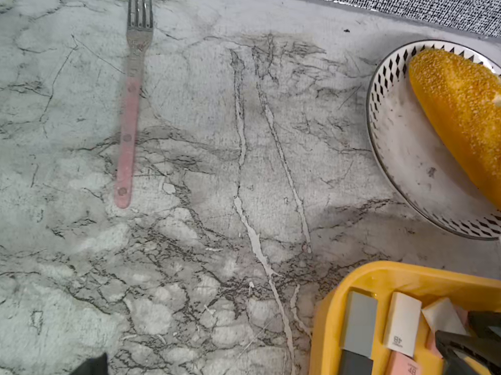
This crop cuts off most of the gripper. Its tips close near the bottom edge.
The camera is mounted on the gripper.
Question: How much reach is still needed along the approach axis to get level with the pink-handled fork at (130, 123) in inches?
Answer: 8.9 inches.

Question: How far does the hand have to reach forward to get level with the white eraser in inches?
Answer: 5.6 inches.

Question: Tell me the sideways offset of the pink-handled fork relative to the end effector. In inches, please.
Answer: 4.7 inches to the left.

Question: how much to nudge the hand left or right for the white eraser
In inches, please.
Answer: 5.7 inches to the right.

